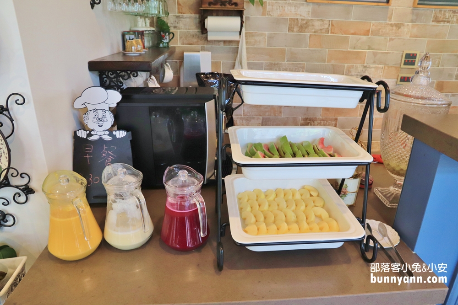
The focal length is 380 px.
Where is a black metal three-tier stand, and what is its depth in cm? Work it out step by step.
Pixel: (221, 153)
Edge pixels: (217, 175), (387, 109)
Apparent span = √((387 - 217)² + (175 - 109)²) = 182 px
Actual span ≈ 46.4 cm
Depth = focal length × actual span / apparent span = 380 × 46.4 / 182 = 96.9 cm
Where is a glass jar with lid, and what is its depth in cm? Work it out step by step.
Pixel: (399, 138)
Edge pixels: (381, 200), (428, 53)
Apparent span = √((428 - 381)² + (200 - 53)²) = 154 px
Actual span ≈ 48.0 cm
Depth = focal length × actual span / apparent span = 380 × 48.0 / 154 = 118.4 cm
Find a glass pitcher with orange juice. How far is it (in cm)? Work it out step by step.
Pixel: (70, 217)
Edge pixels: (61, 170), (77, 259)
Apparent span = √((77 - 61)² + (259 - 170)²) = 90 px
Actual span ≈ 21.9 cm
Depth = focal length × actual span / apparent span = 380 × 21.9 / 90 = 92.5 cm
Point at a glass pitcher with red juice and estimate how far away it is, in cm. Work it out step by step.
Pixel: (183, 210)
Edge pixels: (182, 165), (186, 250)
Apparent span = √((186 - 182)² + (250 - 165)²) = 85 px
Actual span ≈ 21.6 cm
Depth = focal length × actual span / apparent span = 380 × 21.6 / 85 = 96.6 cm
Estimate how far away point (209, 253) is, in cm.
99.9
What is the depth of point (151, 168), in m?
1.231
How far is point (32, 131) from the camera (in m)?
0.976
